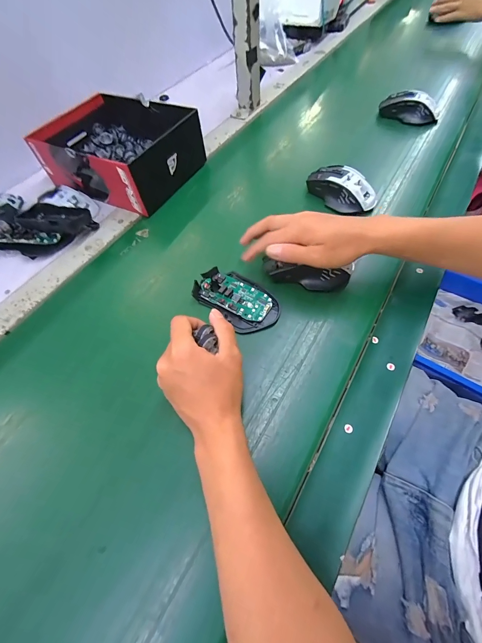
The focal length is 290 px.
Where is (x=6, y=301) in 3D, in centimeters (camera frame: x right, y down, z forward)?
(-33.3, -2.9, 41.1)

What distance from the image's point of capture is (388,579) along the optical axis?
13.56 inches

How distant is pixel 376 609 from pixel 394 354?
300 millimetres

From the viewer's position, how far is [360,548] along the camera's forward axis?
1.206 ft

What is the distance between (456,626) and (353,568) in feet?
0.35

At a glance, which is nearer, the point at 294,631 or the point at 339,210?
the point at 294,631

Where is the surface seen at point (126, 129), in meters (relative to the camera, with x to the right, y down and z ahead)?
(-0.232, -0.389, 0.585)

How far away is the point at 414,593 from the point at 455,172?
2.023 ft

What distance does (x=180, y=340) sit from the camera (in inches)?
10.70

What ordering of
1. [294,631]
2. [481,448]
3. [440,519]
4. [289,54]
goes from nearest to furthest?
1. [294,631]
2. [440,519]
3. [481,448]
4. [289,54]

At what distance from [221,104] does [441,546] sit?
3.084ft

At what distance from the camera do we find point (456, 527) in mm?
339

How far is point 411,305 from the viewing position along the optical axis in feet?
1.21

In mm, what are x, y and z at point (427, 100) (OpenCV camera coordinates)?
(361, -426, 559)

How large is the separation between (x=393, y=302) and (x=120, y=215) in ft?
1.48

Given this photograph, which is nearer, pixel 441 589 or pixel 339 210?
pixel 441 589

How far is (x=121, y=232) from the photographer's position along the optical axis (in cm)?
47.3

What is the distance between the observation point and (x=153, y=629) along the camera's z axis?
0.22 meters

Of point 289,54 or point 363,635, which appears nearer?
point 363,635

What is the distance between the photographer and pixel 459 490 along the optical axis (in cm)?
36.1

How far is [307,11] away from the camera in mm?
902

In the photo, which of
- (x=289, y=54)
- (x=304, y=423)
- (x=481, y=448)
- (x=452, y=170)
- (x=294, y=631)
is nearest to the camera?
(x=294, y=631)

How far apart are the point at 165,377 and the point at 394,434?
1.270 feet
